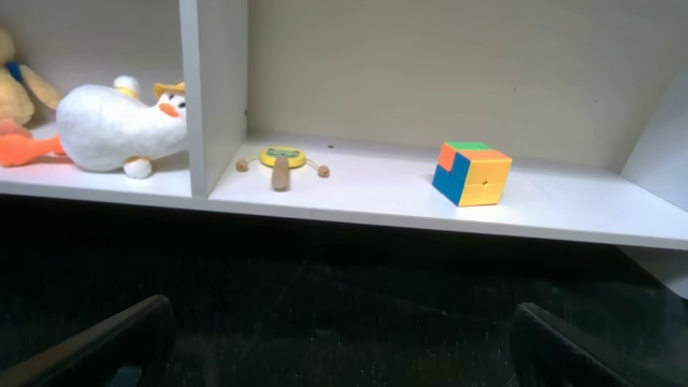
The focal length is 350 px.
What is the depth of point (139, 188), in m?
0.32
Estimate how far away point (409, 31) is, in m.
0.47
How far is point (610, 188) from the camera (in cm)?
48.4
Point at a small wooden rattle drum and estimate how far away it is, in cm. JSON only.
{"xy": [281, 167], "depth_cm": 38.5}
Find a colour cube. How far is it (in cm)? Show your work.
Pixel: (471, 172)
Opposite edges: (437, 165), (504, 185)
Size in pixels = √((504 − 437)² + (185 − 165)²) = 70 px
True size ≈ 7.2 cm
Depth = focal length × true size ÷ size in pixels = 350 × 7.2 ÷ 70 = 36.0 cm
